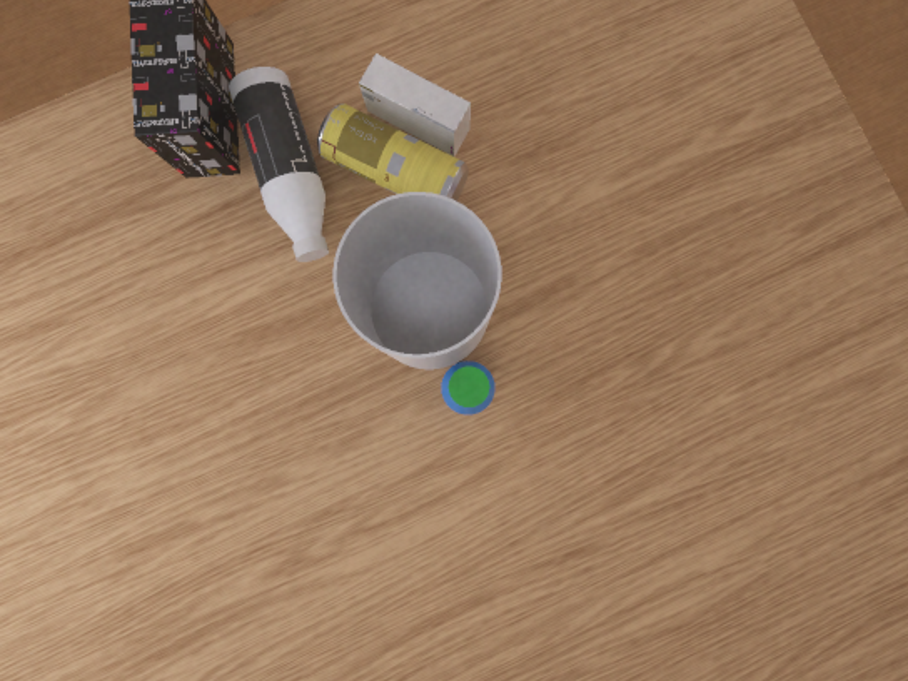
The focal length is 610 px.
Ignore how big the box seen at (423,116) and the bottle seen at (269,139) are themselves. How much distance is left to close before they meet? around 61 millimetres
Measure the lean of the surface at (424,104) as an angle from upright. around 89 degrees
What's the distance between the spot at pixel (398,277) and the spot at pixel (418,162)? around 107 millimetres
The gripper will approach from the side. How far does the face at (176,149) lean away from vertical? around 0 degrees
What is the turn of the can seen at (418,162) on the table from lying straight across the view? around 27 degrees
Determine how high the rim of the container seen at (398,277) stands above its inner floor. around 163 millimetres
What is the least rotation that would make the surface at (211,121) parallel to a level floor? around 90 degrees
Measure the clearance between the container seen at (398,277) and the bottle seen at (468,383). around 5 millimetres
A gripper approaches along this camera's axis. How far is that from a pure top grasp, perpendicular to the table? around 5 degrees
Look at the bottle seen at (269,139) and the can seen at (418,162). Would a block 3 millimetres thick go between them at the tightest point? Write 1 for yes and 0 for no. 1
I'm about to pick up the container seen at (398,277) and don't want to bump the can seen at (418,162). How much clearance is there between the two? around 29 millimetres
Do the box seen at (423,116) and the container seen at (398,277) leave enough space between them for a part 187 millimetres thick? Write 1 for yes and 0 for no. 0
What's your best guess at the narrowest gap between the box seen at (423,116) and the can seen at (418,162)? around 11 millimetres
